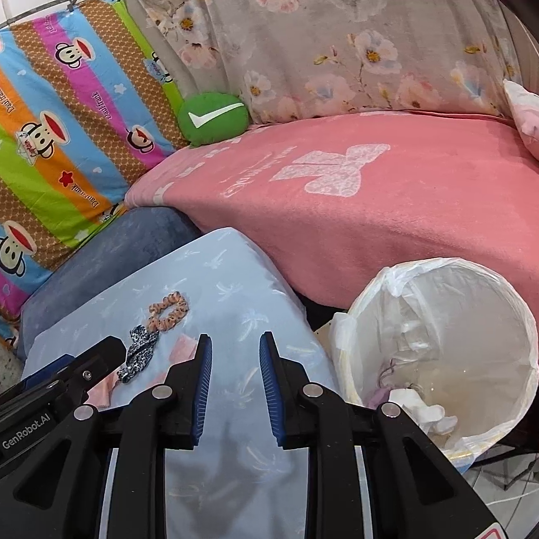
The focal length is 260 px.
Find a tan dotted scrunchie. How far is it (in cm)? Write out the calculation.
Location: (175, 298)
Endpoints: (146, 325), (186, 301)
Size in pixels = sqrt((186 - 146)^2 + (325 - 301)^2) = 47 px
Physical size ≈ 7.5 cm
Distance from the camera = focal length * physical size / size in pixels = 260 * 7.5 / 47 = 41.5 cm
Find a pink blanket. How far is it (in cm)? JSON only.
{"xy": [340, 198], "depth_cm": 38.8}
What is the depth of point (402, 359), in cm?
35.2
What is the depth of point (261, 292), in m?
0.37
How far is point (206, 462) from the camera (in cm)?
21.5
